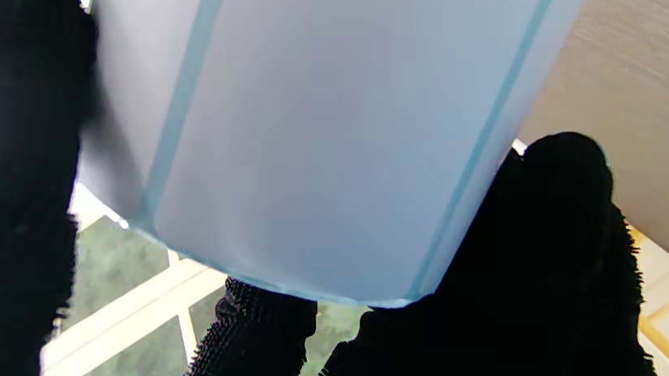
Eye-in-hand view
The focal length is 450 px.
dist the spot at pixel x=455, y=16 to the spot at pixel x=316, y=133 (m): 0.028
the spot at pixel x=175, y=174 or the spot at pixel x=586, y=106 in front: spot at pixel x=175, y=174
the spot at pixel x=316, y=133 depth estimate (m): 0.068
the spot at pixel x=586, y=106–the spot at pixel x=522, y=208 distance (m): 0.315
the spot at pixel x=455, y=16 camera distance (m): 0.067
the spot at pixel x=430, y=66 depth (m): 0.068
